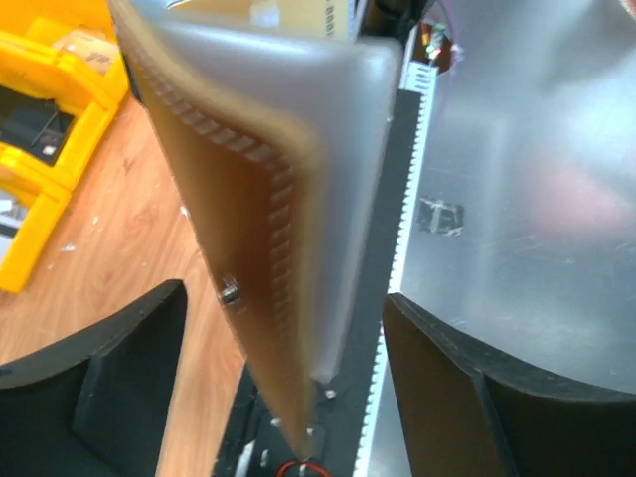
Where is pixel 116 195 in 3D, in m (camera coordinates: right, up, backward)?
(-0.235, 0.050, -0.483)

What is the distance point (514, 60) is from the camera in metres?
0.637

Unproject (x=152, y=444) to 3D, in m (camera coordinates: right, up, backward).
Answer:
(-0.049, -0.060, -0.121)

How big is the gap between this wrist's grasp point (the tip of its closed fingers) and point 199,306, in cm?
33.9

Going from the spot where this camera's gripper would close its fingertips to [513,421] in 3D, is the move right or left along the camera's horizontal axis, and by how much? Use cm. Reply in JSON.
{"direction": "right", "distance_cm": 4.2}

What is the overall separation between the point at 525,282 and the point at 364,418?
10.02 inches

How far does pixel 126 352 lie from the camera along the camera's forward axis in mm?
97

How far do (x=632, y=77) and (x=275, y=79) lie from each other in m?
0.774

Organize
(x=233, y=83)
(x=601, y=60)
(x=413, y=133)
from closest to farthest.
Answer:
(x=233, y=83)
(x=413, y=133)
(x=601, y=60)

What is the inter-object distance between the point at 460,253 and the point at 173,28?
492mm

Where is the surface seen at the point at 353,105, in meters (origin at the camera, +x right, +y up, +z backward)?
(0.006, 0.024, -0.079)

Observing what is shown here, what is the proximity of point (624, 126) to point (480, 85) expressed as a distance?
21.1cm

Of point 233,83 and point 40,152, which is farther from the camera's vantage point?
point 40,152

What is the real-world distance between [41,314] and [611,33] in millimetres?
872

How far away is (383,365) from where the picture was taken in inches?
18.66

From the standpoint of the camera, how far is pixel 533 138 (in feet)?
1.965

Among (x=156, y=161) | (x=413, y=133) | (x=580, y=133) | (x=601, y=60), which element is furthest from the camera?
(x=601, y=60)

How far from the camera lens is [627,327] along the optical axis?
1.758ft

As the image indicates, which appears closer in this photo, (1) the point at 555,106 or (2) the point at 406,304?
(2) the point at 406,304

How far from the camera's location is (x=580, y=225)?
1.867 ft

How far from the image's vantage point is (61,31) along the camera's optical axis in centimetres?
53.6

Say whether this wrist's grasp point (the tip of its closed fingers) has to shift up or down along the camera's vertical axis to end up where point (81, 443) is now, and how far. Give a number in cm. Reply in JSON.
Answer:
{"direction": "down", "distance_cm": 1.8}

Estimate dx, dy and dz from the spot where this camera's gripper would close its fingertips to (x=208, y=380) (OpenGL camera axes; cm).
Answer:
(-10.4, -12.9, -29.2)

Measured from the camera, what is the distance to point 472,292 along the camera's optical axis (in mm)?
517

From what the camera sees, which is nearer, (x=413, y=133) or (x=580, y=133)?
(x=413, y=133)

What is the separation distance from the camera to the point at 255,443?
1.404 feet

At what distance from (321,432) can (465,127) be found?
424 millimetres
